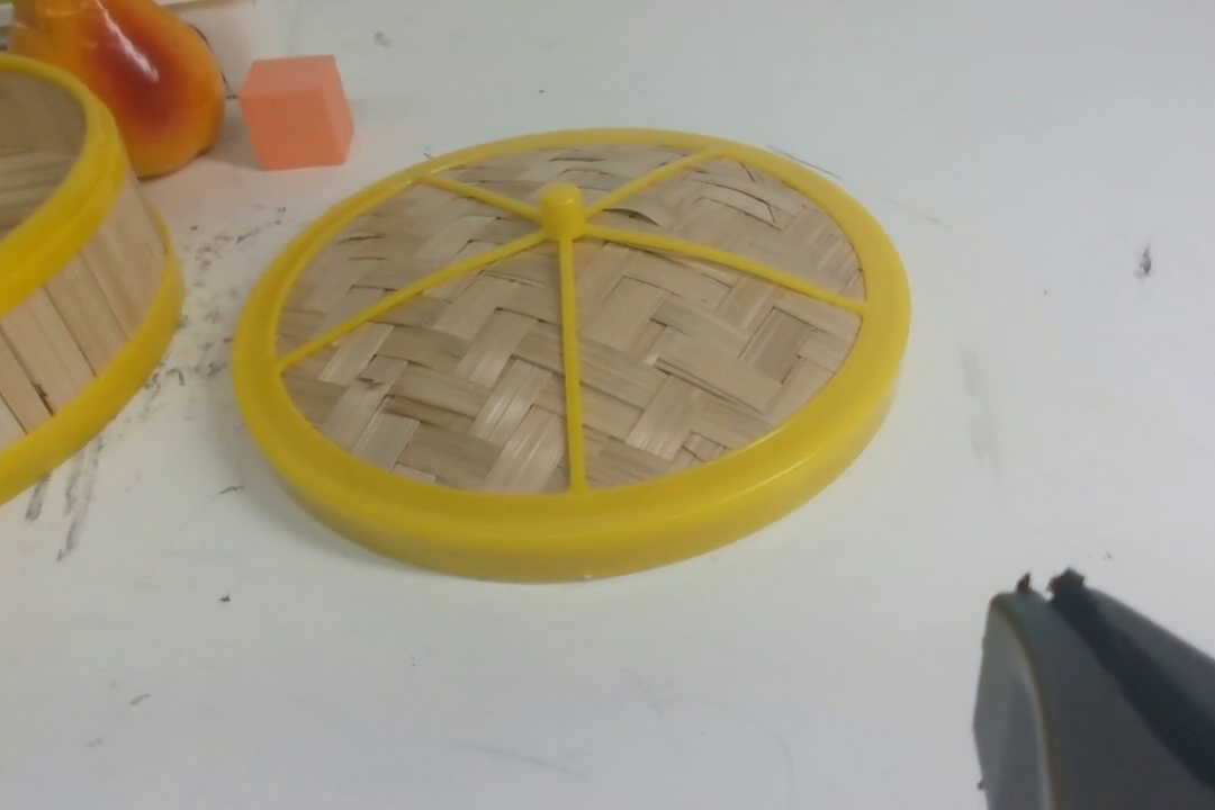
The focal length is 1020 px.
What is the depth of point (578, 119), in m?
0.471
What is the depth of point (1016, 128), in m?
0.429
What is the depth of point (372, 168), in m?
0.454
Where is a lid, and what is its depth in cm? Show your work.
Pixel: (570, 347)
Opposite edges: (236, 377), (905, 332)
Size in pixels = sqrt((905 - 236)^2 + (377 - 332)^2) = 671 px
Actual size ≈ 21.0 cm
Distance from the camera = focal length * actual size / size in pixels = 1020 * 21.0 / 671 = 31.9 cm
